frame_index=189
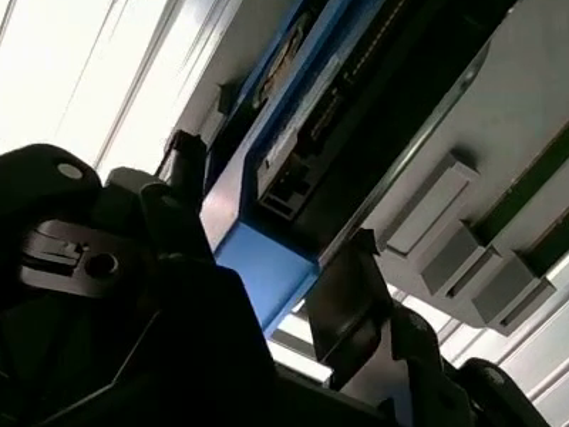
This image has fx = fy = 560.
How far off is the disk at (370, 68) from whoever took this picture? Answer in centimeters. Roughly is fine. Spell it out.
Eleven centimetres.

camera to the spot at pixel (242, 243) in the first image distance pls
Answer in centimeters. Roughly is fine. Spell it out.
Twelve centimetres.

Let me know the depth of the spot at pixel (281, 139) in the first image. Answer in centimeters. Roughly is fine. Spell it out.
Thirteen centimetres.

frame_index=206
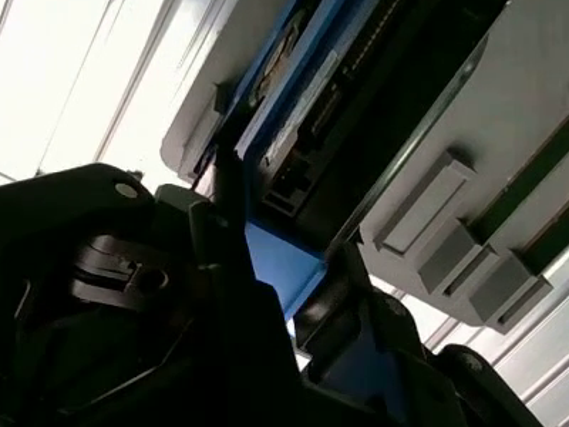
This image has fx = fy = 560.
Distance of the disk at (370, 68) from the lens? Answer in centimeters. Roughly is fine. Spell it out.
Twelve centimetres.

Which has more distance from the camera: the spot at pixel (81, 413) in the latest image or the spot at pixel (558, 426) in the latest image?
The spot at pixel (558, 426) in the latest image.

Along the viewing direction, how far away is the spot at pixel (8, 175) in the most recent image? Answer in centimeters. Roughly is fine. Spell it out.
Twenty-seven centimetres.

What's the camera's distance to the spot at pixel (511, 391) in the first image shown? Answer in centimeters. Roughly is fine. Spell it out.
Twelve centimetres.

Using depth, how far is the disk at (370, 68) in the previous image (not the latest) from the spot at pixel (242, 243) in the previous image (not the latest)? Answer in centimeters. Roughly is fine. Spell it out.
Four centimetres.

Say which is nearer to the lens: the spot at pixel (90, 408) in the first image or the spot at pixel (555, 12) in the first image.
The spot at pixel (90, 408) in the first image.

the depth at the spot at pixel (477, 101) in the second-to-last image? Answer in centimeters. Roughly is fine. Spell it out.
Twenty-six centimetres.

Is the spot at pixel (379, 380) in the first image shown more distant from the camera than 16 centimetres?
No.

